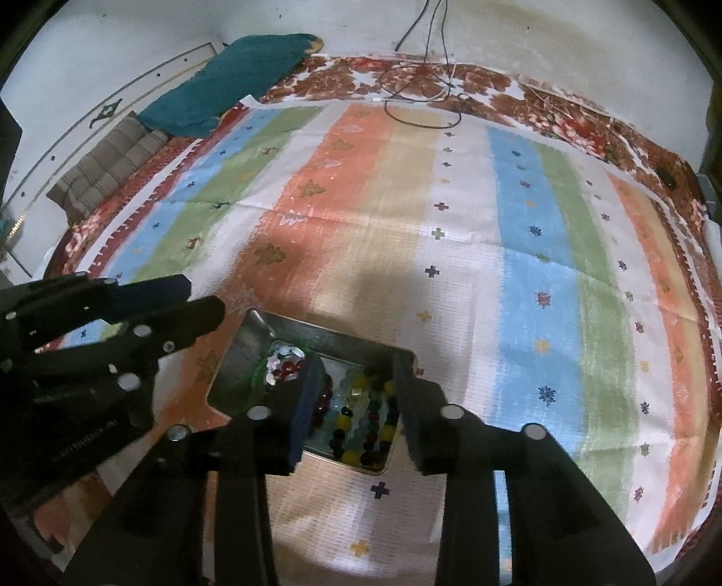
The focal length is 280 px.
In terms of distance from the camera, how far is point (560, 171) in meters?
0.42

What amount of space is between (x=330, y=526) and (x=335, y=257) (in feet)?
0.92

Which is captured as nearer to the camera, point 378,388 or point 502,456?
point 502,456

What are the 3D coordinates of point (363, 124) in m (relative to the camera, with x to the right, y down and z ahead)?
(0.007, -0.353, 0.496)

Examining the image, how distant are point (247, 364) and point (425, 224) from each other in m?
0.26

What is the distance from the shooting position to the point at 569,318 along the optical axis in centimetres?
26.2

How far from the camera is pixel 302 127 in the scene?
0.51m

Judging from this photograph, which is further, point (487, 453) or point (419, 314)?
point (419, 314)

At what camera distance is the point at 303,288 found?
300 mm

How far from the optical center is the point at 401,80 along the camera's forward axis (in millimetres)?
615

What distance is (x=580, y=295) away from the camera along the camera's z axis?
27.4 cm

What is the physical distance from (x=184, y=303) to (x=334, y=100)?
69.3 centimetres

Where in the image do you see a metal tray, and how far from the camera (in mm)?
(253, 333), 227 mm

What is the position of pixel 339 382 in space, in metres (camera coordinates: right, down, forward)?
(-0.019, 0.080, 0.244)

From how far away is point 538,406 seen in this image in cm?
21.4

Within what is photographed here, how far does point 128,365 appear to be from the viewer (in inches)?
2.46

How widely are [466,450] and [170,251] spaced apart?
1.436ft

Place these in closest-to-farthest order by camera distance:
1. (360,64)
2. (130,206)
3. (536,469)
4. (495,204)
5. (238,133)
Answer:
(536,469)
(495,204)
(130,206)
(238,133)
(360,64)
